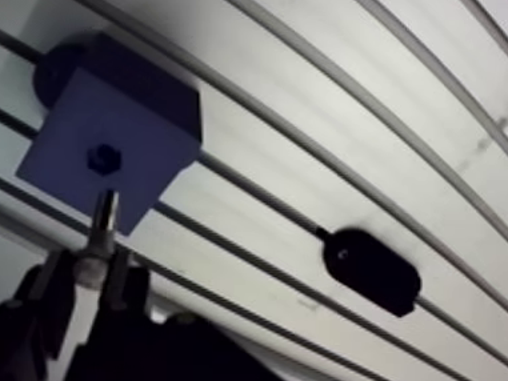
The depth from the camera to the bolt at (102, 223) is 18.7 cm.
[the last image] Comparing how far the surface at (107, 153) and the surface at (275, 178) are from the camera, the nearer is the surface at (107, 153).
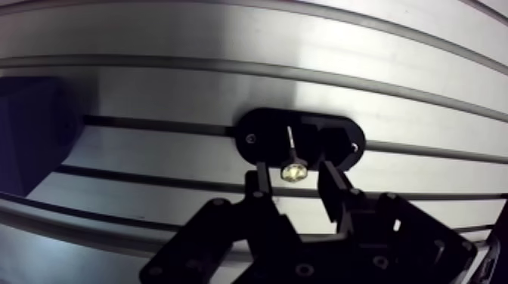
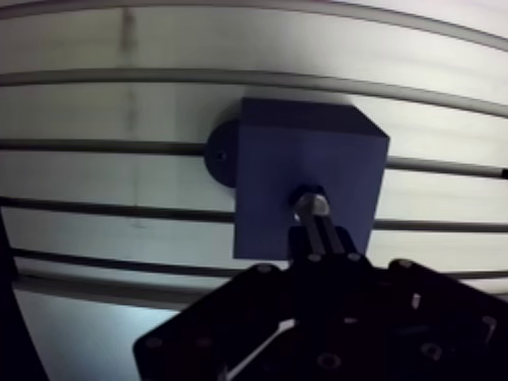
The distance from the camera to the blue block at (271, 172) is 19.0 cm.
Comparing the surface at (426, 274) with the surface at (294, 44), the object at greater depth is the surface at (294, 44).
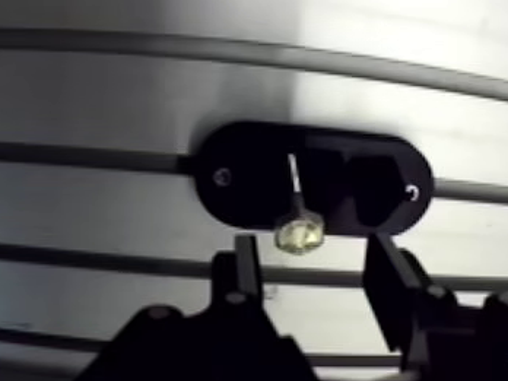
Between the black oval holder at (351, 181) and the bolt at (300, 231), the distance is 4.0 cm.
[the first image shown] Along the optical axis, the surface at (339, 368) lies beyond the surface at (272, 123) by 13.9 cm.
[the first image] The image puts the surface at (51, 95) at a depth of 29.4 cm.
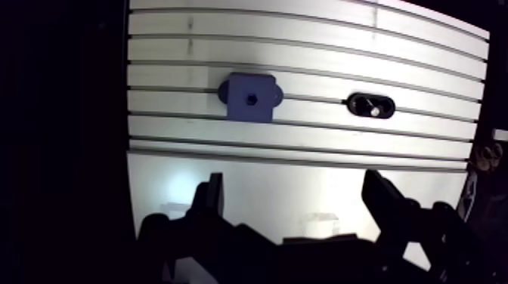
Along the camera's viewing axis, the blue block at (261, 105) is 46.5 cm out.
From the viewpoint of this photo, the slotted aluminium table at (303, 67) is 51.2 cm away.
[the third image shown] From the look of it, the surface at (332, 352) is 8.3 cm from the camera.
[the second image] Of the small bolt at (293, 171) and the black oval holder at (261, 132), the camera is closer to the small bolt.
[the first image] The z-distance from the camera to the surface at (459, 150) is 36.3 cm.
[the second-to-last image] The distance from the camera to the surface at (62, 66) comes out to 21.6 cm.
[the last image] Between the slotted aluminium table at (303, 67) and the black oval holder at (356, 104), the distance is 12.5 cm.
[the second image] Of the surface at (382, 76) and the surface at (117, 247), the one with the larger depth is the surface at (117, 247).
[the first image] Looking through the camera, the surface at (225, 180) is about 35.7 cm away.
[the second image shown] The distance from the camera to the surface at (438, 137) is 22.9 cm.
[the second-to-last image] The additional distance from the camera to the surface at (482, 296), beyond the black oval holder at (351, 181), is 5.7 cm.
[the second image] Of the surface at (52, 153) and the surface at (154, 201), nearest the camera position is the surface at (52, 153).
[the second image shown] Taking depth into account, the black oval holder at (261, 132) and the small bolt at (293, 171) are 4.4 cm apart.
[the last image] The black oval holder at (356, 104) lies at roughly 52.0 cm from the camera.
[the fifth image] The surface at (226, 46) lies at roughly 50.3 cm from the camera.
